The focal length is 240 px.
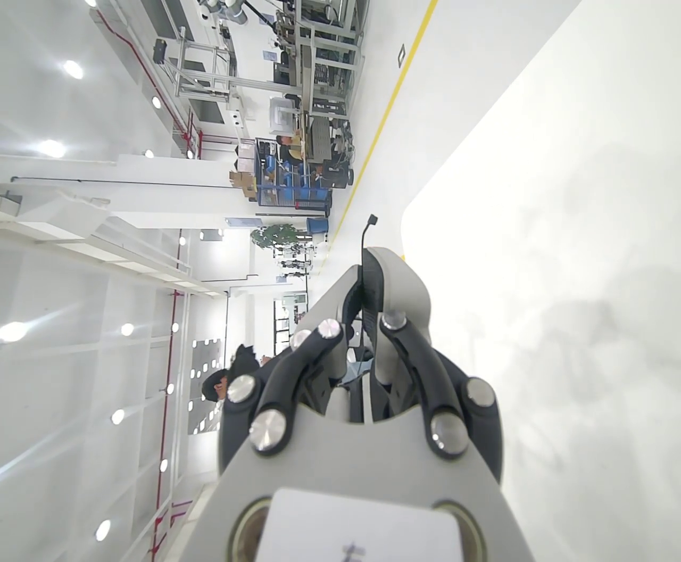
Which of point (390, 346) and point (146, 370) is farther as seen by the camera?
point (146, 370)

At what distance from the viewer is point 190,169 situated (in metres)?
4.135

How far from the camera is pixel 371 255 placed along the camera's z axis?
0.378 ft

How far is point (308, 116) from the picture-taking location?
3338 millimetres

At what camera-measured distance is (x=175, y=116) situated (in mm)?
5897

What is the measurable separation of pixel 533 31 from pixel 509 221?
3.988ft

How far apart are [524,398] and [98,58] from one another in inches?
280.26

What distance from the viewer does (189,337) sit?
6217 mm

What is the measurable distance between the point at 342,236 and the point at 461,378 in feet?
13.415

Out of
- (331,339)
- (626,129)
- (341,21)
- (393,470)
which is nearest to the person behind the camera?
(393,470)

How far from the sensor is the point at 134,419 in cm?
454.9

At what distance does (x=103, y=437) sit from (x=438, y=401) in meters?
6.395

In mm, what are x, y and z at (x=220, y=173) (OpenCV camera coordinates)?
(-2534, -1617, 4261)

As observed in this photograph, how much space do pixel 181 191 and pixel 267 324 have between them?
13.212 feet

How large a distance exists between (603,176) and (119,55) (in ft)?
24.928

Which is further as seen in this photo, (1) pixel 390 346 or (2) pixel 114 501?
(2) pixel 114 501

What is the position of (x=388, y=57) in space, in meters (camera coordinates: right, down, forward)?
(0.258, -1.962, 2.261)

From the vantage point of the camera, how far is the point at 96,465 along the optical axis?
12.135 ft

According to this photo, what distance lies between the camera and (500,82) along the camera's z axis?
1.102m

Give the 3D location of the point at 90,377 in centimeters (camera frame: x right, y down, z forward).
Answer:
(-431.2, 181.5, 376.5)

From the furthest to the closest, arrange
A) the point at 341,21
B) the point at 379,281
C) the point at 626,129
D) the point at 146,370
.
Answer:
the point at 146,370
the point at 341,21
the point at 626,129
the point at 379,281

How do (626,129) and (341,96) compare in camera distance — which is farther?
(341,96)

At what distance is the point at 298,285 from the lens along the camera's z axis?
708.4cm
